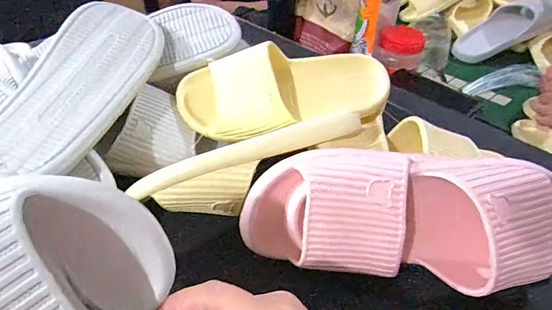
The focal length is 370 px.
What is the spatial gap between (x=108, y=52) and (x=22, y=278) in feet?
1.077

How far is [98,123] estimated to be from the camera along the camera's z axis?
358mm

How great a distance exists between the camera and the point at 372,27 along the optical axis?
2.303ft

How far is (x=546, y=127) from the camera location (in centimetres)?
71.8

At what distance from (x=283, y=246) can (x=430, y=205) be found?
154 mm

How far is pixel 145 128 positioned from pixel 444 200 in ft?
1.067

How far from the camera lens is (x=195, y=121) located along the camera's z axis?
446 mm

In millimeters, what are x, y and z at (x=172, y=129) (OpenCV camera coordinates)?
(-125, -30, 436)

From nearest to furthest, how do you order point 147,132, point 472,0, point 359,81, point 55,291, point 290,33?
point 55,291
point 147,132
point 359,81
point 290,33
point 472,0

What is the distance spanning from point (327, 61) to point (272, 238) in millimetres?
239

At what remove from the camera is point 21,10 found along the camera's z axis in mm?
1005

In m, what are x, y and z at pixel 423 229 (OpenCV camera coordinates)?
(0.148, 0.076, 0.394)

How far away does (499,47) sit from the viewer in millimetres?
970

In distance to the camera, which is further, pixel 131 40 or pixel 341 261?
pixel 131 40

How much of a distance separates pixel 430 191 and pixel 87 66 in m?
0.387

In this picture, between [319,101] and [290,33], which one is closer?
[319,101]

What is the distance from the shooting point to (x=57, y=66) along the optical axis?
0.386 m

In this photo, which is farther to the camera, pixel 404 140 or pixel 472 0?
pixel 472 0

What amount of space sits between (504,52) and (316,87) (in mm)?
764

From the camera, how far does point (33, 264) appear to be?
14.8 centimetres

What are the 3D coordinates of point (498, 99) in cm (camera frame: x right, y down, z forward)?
(48.4, -12.3, 86.1)

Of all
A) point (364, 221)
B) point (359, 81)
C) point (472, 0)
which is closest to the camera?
point (364, 221)

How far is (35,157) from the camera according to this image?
31.0 cm
